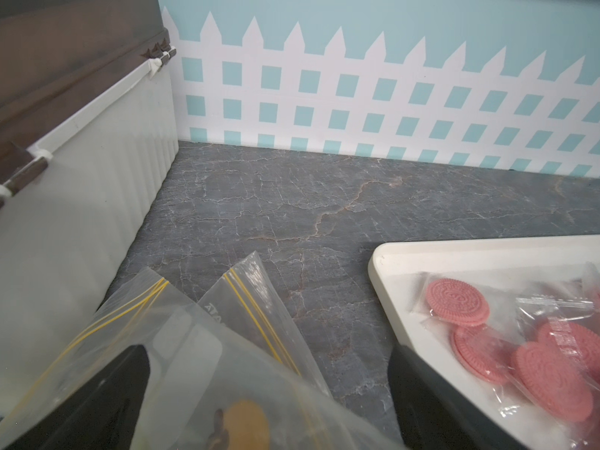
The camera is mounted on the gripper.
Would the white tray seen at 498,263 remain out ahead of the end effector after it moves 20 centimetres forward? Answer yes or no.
No
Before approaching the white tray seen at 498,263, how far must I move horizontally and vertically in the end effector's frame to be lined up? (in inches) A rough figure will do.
Move 10 inches right and 3 inches down.
